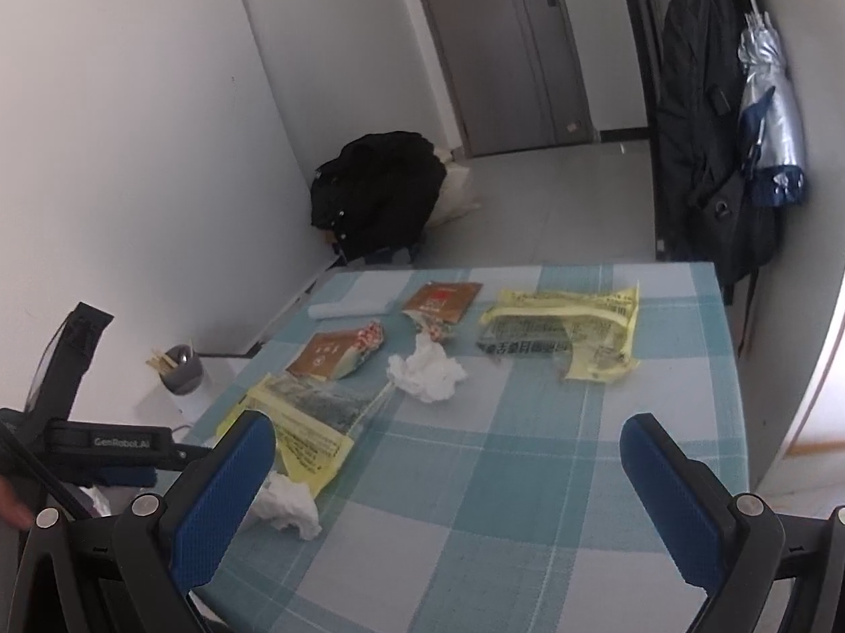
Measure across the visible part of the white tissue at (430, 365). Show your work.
Real span ~ 4.4 cm
Edge pixels: (405, 391), (445, 351)
Apparent span = sqrt((445 - 405)**2 + (391 - 351)**2) = 57 px
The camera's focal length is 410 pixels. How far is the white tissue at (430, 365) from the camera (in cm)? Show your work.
Depth = focal length * real span / apparent span = 410 * 4.4 / 57 = 31.6 cm
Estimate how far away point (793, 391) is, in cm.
37.6
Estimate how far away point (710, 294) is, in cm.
29.4
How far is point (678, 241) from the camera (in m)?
0.505
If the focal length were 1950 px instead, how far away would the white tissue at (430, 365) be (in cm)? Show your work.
Depth = focal length * real span / apparent span = 1950 * 4.4 / 57 = 150.5 cm
